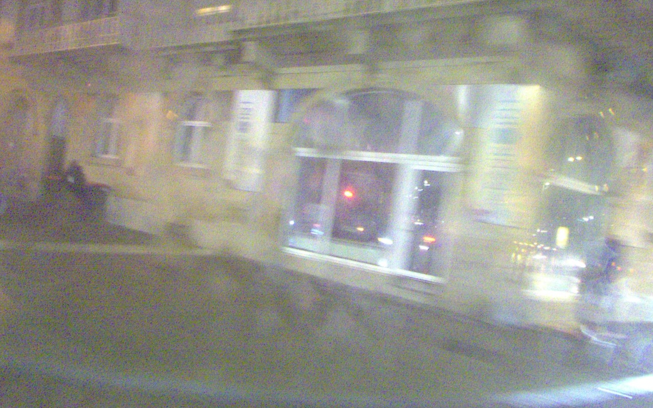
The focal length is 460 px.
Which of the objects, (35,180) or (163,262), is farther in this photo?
(35,180)

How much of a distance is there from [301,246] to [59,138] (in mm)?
10935

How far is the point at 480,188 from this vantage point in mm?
7494

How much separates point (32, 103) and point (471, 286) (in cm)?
1589

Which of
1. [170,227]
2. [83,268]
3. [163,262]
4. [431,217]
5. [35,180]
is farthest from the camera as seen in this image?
[35,180]

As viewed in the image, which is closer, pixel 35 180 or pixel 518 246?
pixel 518 246

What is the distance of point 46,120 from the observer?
51.1 feet

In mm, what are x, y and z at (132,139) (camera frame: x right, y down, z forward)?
(-5381, -1733, 12873)

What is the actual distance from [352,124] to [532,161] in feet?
11.5

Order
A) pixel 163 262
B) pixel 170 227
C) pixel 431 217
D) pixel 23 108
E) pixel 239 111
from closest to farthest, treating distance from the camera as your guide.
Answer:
pixel 163 262 → pixel 239 111 → pixel 170 227 → pixel 431 217 → pixel 23 108

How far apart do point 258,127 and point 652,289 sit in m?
9.57

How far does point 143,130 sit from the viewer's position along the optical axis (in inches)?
496

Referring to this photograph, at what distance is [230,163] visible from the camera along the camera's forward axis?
10.7 m

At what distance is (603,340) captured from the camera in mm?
7273

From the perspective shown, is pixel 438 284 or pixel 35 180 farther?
pixel 35 180

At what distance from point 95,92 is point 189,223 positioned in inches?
227

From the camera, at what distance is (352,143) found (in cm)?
921

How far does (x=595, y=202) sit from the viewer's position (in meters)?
9.30

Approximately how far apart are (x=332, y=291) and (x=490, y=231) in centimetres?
276

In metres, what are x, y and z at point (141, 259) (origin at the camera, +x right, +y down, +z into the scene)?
(-3.24, 0.94, 8.04)

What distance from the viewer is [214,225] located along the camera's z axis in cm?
1084

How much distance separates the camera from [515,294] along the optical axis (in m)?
7.44

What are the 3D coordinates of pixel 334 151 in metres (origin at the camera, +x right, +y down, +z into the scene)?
(0.17, -1.03, 9.44)
